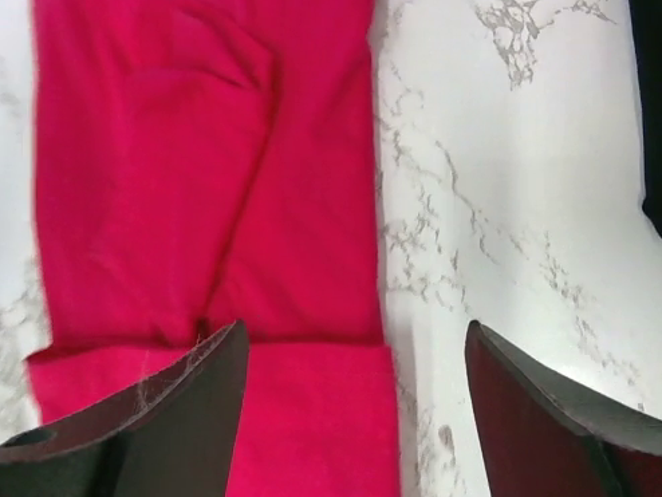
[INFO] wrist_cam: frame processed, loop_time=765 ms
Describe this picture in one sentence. Two dark gripper fingers reach in over a bright pinkish-red cloth, partly folded, lying on a white marble-patterned surface with a black object at the right edge.
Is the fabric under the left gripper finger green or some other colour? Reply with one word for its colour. Red.
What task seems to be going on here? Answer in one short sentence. The gripper seems to be folding or straightening a piece of cloth.
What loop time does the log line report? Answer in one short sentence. The log line reports a loop time of 765 ms.
Tell me the distance between the point at 165,438 and the point at 204,170. 0.24 m
